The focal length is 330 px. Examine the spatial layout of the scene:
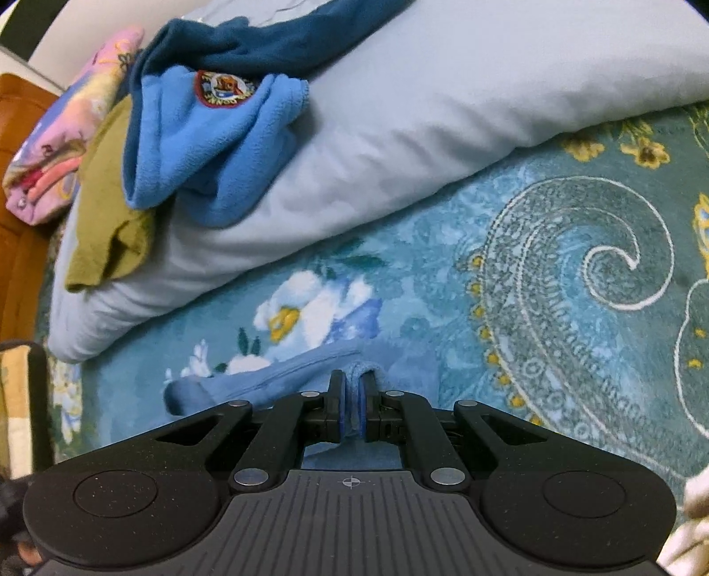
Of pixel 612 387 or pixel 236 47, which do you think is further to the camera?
pixel 236 47

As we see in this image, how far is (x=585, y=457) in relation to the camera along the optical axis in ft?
0.180

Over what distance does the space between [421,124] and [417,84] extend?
0.039 meters

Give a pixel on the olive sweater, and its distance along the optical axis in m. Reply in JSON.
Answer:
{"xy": [107, 222], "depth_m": 0.236}

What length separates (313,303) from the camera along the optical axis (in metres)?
0.232

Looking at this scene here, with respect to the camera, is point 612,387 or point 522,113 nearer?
point 612,387

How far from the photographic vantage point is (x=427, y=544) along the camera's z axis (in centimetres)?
4.0

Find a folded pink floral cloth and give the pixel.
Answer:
[58, 138]

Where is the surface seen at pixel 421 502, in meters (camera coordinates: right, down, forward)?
(0.012, 0.035, 0.051)

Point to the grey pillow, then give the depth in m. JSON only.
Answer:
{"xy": [443, 115], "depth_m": 0.170}

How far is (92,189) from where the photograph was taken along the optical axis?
0.876ft

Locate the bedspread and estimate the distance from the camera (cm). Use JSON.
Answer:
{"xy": [576, 275], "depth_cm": 15.8}

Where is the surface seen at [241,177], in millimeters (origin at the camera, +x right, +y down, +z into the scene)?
(-72, -84, 198)

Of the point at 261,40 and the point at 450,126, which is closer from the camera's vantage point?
the point at 450,126

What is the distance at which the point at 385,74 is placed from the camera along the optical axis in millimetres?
198

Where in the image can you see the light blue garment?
(266, 381)

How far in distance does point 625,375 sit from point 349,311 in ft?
0.579

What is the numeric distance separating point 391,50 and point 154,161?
193mm

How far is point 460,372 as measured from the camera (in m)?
0.177

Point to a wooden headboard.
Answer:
[18, 231]

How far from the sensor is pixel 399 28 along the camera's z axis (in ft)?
0.687

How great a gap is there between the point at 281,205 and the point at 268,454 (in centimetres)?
18.2

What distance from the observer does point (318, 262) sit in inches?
9.36
